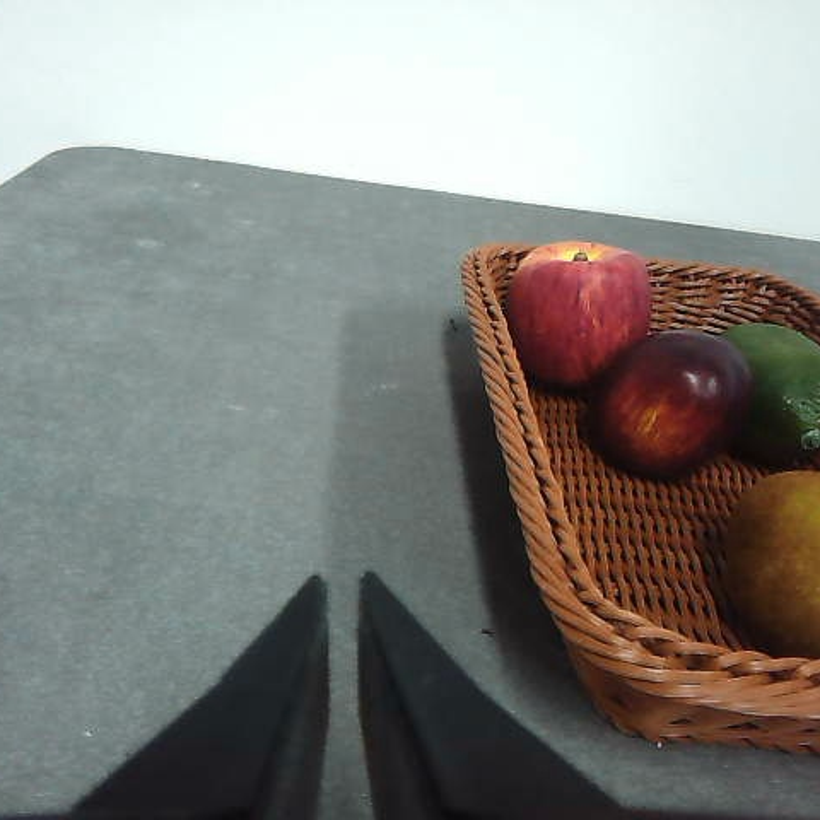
### will need to grip the purple fruit, how wide is it
I need it in centimeters.
6.9

### The yellowish fruit or the apple: which one is farther away from the camera?
apple

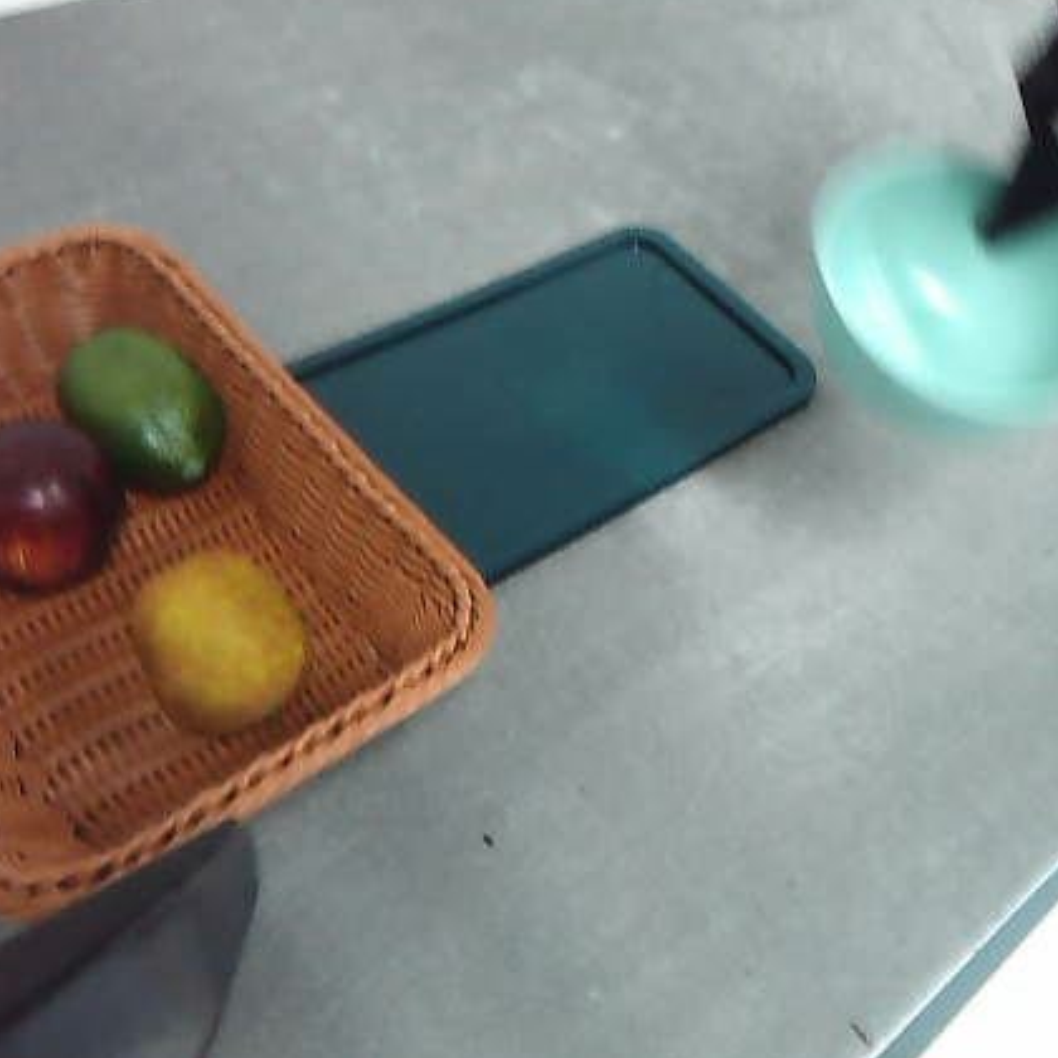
### The green fruit @ column 139, row 406 or the tray: which one is farther away from the camera?
tray

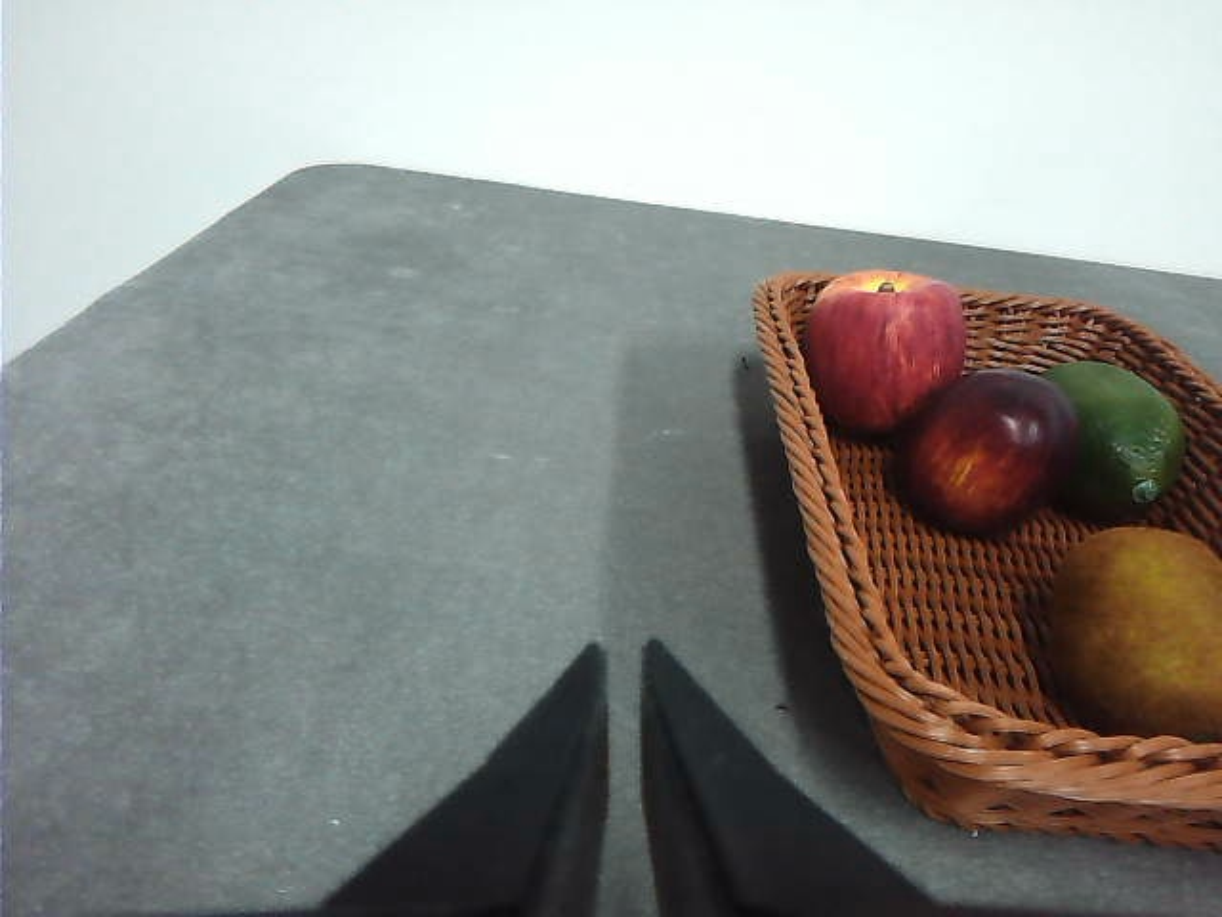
### The yellowish fruit or the red apple: which one is farther away from the camera?
red apple

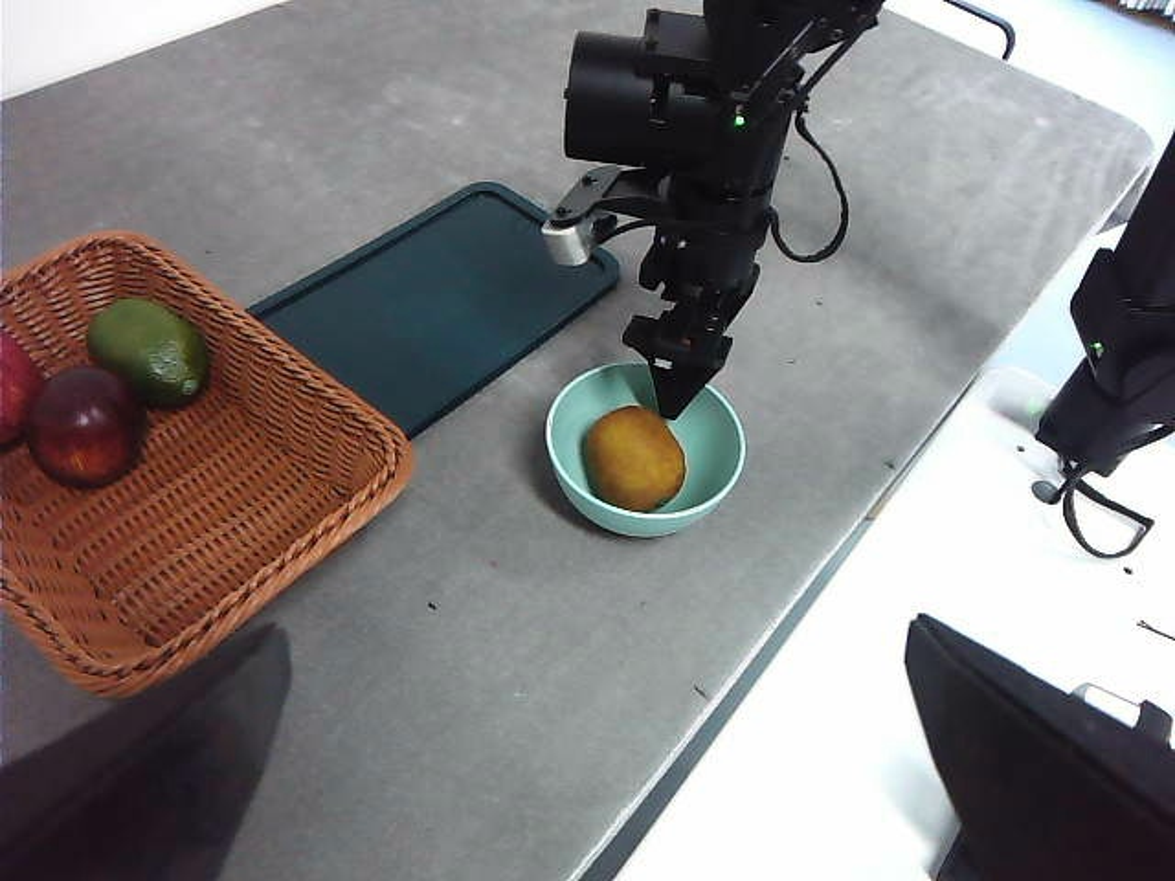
### The small oval orange-brown fruit or the flat dark rectangular tray: which one is farther away from the camera?
flat dark rectangular tray

